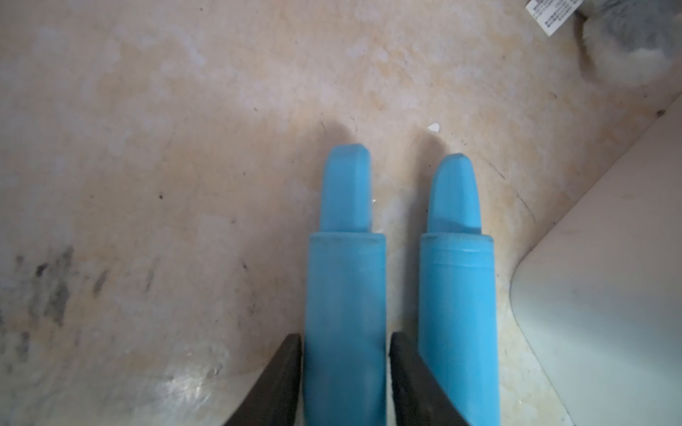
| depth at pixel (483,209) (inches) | 5.5 |
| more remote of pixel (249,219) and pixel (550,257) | pixel (550,257) |
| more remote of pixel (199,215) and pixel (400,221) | pixel (400,221) |
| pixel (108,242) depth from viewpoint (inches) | 3.7 |
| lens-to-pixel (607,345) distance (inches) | 3.9 |
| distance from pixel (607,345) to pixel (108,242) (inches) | 8.0 |
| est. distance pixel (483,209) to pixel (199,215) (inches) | 5.8 |
